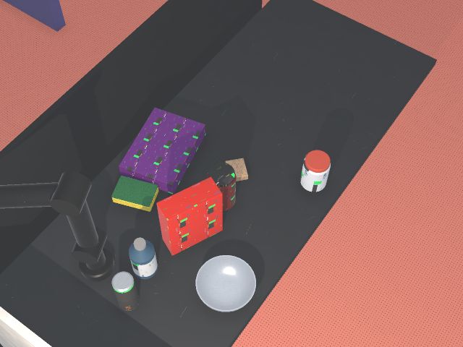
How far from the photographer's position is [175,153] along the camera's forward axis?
6.206 ft

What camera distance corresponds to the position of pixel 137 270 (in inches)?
66.60

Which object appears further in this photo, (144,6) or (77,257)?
(144,6)

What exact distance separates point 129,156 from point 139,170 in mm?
61

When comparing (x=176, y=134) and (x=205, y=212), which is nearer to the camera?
(x=205, y=212)

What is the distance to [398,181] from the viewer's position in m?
2.64

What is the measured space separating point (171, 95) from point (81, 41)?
99.4 centimetres

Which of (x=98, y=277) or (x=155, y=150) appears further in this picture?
(x=155, y=150)

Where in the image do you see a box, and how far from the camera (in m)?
[191,215], 1.650 m

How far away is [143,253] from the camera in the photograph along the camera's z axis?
163.6 centimetres

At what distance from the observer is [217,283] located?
5.653ft

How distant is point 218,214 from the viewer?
1725 millimetres

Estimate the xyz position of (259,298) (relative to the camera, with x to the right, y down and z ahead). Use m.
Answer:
(0.073, 0.327, 1.705)

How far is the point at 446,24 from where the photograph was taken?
3.14 metres

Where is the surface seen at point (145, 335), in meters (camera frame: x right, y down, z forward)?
(-0.217, 0.411, 1.647)

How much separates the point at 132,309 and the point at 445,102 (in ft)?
5.97

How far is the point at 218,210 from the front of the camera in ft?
5.59

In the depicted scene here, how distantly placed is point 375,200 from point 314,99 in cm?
69.5
